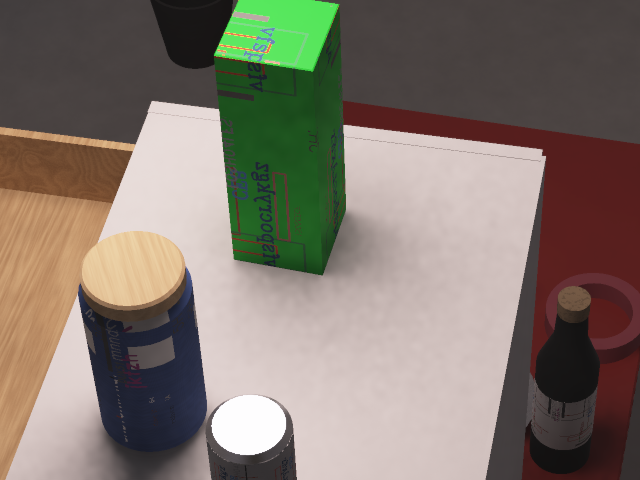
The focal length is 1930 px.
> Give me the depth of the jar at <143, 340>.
4.0 feet.
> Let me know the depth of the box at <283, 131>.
4.3 feet.
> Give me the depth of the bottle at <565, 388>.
5.9 feet.
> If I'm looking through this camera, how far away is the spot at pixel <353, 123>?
7.4 feet.
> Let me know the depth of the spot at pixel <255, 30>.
4.3 feet.
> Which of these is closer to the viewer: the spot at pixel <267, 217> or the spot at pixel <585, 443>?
The spot at pixel <267, 217>.
